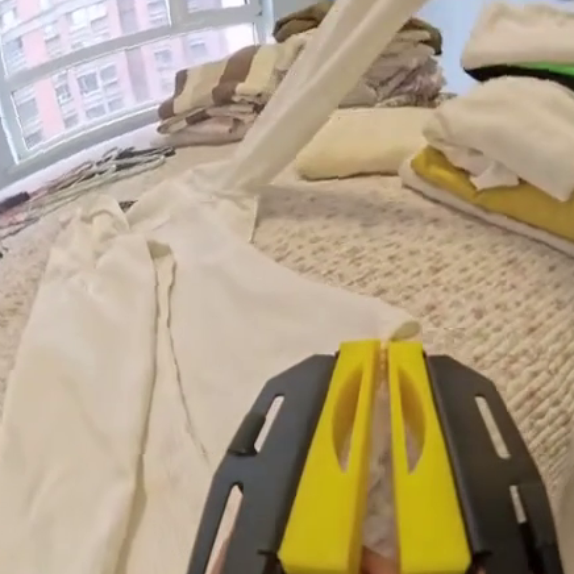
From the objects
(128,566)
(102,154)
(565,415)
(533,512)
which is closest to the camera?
(533,512)

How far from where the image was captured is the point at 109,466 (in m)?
0.207

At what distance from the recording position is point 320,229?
1.406 feet

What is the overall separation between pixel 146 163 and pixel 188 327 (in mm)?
723

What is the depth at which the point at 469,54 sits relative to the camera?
499 millimetres

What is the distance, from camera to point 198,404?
0.245m

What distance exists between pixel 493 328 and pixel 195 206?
0.415 meters

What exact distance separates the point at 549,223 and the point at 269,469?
1.232 feet

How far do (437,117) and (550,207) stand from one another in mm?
179

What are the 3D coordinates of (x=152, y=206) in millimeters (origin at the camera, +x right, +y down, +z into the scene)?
(-223, -133, 601)

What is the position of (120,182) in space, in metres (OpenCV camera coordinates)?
(-0.407, -0.253, 0.861)

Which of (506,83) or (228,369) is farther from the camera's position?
(506,83)

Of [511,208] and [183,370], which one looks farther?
[511,208]

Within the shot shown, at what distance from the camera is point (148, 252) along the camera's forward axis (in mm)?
424

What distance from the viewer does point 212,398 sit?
9.77 inches

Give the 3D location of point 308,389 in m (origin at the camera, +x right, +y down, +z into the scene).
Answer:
(0.005, 0.027, 0.098)

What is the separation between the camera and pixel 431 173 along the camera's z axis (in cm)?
43.3

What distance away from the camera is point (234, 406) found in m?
0.237

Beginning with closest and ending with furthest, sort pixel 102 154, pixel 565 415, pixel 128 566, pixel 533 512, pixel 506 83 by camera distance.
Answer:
pixel 533 512, pixel 128 566, pixel 565 415, pixel 506 83, pixel 102 154

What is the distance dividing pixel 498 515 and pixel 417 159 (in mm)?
464

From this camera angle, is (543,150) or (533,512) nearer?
(533,512)

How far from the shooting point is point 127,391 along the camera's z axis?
257mm

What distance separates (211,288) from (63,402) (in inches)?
6.44
